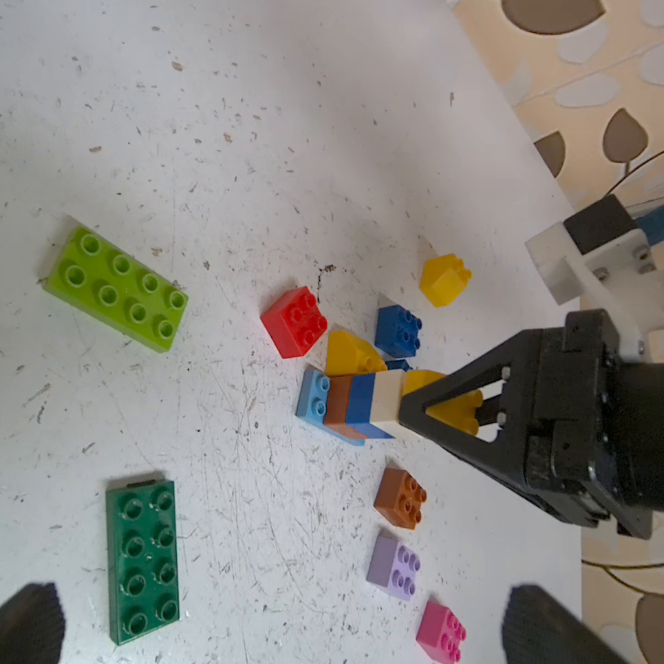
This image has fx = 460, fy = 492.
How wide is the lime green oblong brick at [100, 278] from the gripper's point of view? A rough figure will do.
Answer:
approximately 3cm
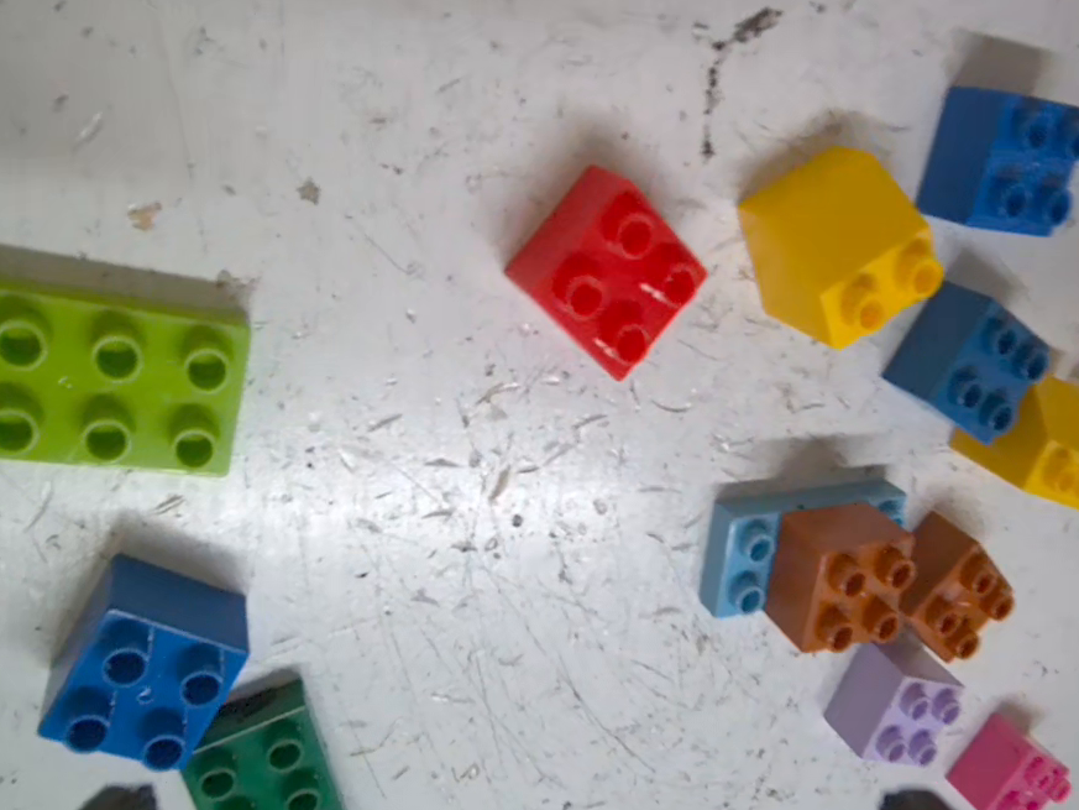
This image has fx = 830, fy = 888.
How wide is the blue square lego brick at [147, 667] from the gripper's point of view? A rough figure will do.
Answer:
approximately 3cm
